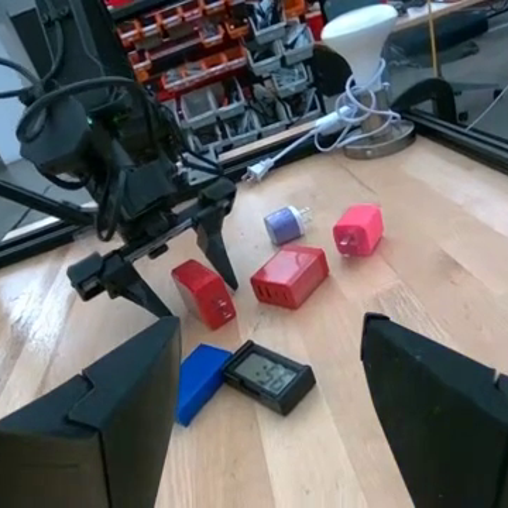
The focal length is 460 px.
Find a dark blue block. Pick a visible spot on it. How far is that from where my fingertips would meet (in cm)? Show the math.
Where the fingertips would meet: at (270, 335), depth ≈ 10.9 cm
Dark blue block: at (201, 367), depth ≈ 34.0 cm
Forward = object depth - fingertip depth = 34.0 - 10.9 = 23.1 cm
Right of the fingertips ≈ -2.9 cm
Down from the fingertips ≈ 6.3 cm
Total distance = √(forward² + right² + down²) = √(23.1² + (-2.9)² + 6.3²) = 24.1 cm
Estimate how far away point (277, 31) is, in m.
2.074
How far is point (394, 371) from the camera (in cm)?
8.8
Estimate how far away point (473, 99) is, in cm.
307.1
